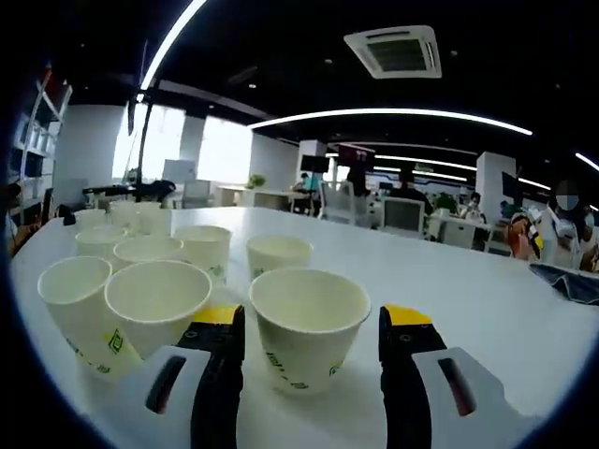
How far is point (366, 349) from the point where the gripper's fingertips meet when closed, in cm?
8.8

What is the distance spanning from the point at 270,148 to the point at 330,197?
15.052ft

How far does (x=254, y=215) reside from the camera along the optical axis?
33.09 inches

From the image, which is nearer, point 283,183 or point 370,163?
point 370,163

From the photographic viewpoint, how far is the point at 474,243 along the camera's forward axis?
1.836 metres

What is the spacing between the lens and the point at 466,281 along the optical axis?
0.305 metres

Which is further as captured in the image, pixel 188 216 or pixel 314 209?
pixel 314 209

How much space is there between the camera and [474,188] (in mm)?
4214

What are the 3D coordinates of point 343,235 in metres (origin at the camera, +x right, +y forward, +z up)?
(0.111, 0.647, -0.057)

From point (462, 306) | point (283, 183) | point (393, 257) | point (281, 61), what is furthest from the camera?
point (283, 183)

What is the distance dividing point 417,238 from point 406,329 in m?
1.884

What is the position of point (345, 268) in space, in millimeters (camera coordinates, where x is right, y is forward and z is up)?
(68, 360, -96)

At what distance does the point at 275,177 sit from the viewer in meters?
6.257

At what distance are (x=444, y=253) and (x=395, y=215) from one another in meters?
1.352

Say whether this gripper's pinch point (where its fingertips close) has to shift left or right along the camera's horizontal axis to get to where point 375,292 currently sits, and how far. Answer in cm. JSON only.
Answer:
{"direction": "right", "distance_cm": 9.0}

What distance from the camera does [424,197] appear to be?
5.924 feet

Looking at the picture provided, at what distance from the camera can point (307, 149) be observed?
6.164 meters

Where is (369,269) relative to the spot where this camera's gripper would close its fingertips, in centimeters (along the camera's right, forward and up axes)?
(10.5, 23.6, -4.6)

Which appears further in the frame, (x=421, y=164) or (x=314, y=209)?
(x=421, y=164)

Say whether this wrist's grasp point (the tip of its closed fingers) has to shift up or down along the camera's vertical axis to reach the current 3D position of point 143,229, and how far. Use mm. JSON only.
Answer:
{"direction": "up", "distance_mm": 36}

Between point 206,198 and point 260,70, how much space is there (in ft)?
7.818

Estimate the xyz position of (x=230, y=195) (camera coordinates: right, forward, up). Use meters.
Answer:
(-1.955, 4.635, 0.545)

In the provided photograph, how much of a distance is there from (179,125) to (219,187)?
1982 mm

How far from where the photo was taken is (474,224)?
1728 millimetres

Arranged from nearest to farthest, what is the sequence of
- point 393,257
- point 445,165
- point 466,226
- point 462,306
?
point 462,306, point 393,257, point 466,226, point 445,165

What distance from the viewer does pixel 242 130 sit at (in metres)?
5.330

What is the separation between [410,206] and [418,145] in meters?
4.096
